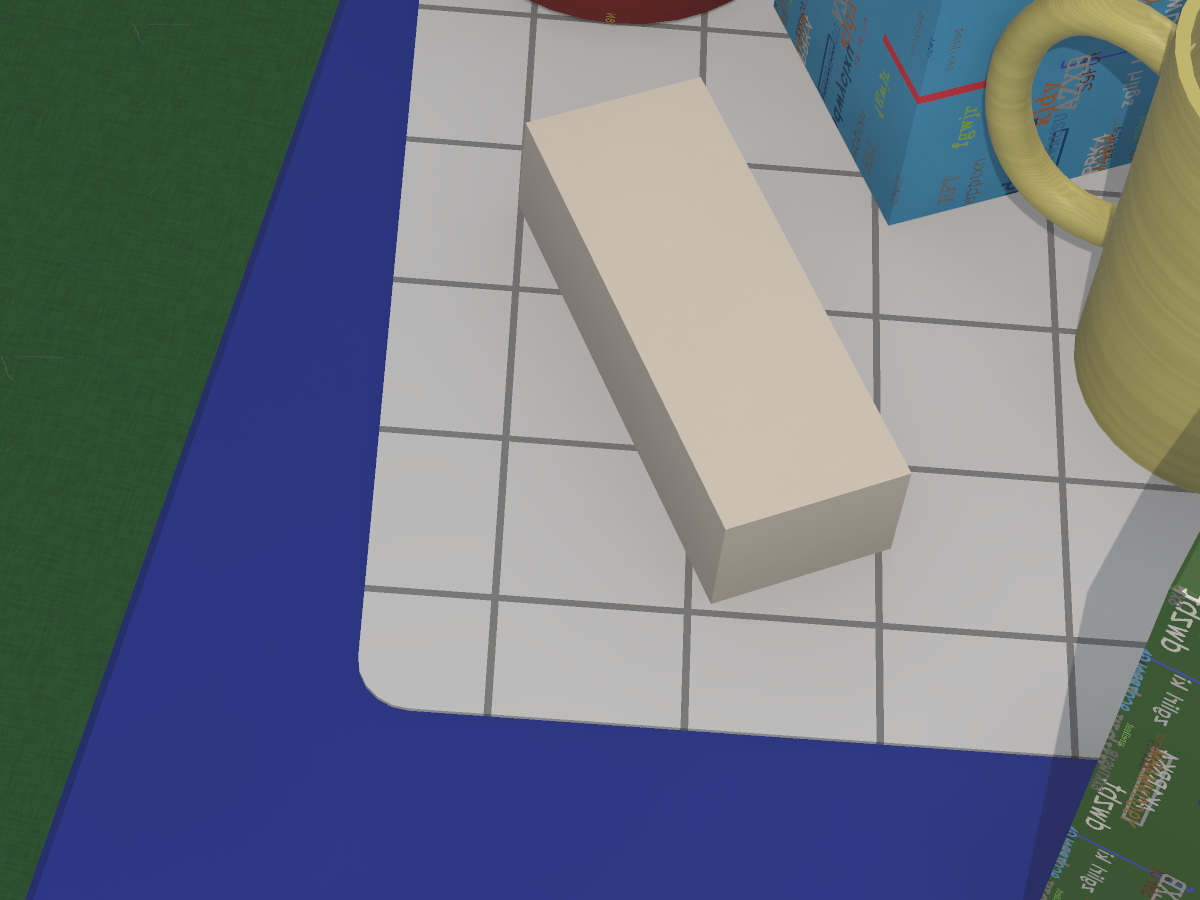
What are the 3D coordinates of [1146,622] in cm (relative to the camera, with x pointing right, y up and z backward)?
(11.4, -3.6, -69.4)

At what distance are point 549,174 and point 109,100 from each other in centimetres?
105.7

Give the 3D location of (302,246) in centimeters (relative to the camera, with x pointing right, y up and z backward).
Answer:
(-6.6, 4.5, -73.4)

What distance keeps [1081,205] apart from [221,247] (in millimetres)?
1013

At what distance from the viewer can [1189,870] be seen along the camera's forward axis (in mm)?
583

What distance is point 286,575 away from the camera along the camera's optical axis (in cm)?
68.6

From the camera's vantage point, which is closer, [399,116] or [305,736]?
[305,736]

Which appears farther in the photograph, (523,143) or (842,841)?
(523,143)

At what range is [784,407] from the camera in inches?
26.89

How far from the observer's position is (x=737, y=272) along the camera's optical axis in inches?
27.62

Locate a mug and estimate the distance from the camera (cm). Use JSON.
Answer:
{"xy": [1136, 235], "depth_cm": 67.9}

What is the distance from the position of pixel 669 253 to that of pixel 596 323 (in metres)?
0.023

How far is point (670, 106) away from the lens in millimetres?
726

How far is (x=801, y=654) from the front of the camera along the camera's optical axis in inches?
26.91

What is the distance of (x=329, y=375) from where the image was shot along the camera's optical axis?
71.5 centimetres

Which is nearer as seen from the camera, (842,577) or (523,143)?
(842,577)

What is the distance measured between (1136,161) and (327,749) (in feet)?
0.666

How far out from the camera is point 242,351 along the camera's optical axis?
2.351 feet
